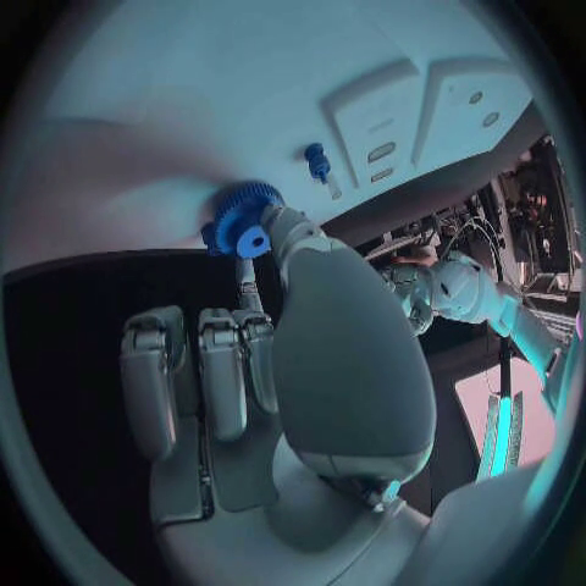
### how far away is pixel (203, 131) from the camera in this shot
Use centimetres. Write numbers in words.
six centimetres

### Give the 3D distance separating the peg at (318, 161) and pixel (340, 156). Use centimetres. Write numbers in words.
three centimetres

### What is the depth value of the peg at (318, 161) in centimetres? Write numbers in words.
nine centimetres

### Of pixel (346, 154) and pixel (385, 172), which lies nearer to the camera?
pixel (346, 154)

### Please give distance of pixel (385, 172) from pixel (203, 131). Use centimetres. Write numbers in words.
fifteen centimetres

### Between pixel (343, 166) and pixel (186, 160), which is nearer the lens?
pixel (186, 160)

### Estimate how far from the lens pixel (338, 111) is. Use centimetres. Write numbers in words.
six centimetres

